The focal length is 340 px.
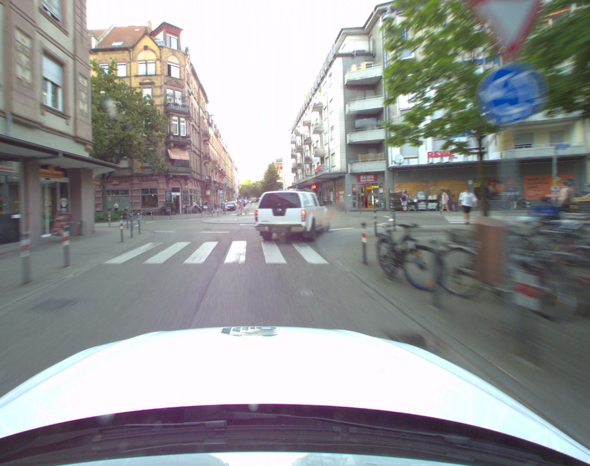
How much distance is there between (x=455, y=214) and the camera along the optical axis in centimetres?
2386

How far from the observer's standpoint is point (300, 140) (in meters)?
56.6

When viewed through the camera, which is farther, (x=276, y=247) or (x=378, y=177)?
(x=378, y=177)

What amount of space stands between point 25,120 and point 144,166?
26.6 meters

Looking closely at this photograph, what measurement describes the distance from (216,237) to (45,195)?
6941 mm

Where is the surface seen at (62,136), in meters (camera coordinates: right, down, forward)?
(-9.32, -3.77, 11.98)

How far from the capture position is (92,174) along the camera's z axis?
565 inches

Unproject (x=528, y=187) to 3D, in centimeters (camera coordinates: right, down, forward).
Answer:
(1688, -345, 2770)

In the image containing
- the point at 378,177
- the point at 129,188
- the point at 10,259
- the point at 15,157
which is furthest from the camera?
the point at 129,188

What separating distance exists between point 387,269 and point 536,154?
25.8 metres

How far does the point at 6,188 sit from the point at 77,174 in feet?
12.1

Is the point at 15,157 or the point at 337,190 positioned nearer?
the point at 15,157

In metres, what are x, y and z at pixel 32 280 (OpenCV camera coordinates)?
(-4.90, 0.90, 5.73)

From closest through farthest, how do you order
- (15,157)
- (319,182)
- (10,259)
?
(10,259)
(15,157)
(319,182)

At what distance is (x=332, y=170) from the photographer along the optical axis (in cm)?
3349

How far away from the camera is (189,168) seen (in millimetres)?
36636

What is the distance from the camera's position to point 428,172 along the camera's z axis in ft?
96.2

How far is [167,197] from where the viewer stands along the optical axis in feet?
117

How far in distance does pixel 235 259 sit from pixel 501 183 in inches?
1037

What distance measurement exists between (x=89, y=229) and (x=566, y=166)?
31.3 metres

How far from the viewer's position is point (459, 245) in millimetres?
9730

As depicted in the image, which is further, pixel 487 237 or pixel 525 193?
pixel 525 193

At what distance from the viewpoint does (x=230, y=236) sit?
13.5m
